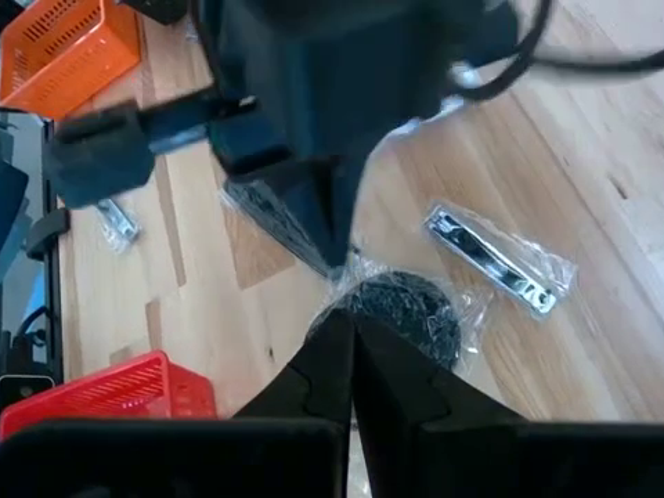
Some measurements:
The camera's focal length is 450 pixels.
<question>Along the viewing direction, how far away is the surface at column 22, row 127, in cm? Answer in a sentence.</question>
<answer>The surface at column 22, row 127 has a depth from the camera of 124.8 centimeters.</answer>
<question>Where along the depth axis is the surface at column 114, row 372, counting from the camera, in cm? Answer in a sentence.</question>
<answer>The z-distance from the camera to the surface at column 114, row 372 is 26.2 centimeters.</answer>
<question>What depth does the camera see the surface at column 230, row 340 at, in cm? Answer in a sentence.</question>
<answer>Looking through the camera, the surface at column 230, row 340 is about 30.3 centimeters away.</answer>
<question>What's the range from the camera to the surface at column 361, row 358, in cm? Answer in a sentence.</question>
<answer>Seen from the camera, the surface at column 361, row 358 lies at a depth of 8.3 centimeters.</answer>
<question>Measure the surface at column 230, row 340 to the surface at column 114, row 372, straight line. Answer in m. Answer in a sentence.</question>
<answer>A string stretched from the surface at column 230, row 340 to the surface at column 114, row 372 would measure 0.075 meters.</answer>
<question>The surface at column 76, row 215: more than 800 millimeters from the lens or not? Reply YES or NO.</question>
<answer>NO</answer>
